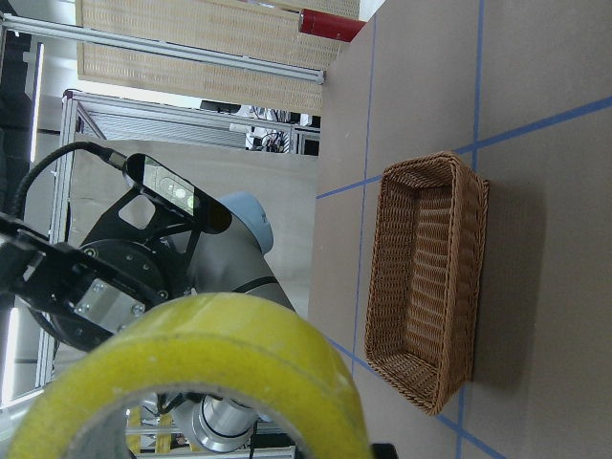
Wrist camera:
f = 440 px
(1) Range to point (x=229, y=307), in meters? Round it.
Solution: The camera is separated from point (x=229, y=307) by 0.13 meters.
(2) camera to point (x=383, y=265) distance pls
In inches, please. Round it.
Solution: From the viewpoint of this photo, point (x=383, y=265) is 30 inches away.
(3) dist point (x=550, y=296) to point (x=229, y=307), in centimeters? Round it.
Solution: The segment joining point (x=550, y=296) and point (x=229, y=307) has a length of 46 centimeters.
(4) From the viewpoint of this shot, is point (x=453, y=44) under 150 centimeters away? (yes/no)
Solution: Yes
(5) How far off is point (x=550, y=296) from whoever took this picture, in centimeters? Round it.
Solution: The estimated depth of point (x=550, y=296) from the camera is 48 centimeters.
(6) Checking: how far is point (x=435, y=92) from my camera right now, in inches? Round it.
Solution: Measured from the camera, point (x=435, y=92) is 29 inches away.
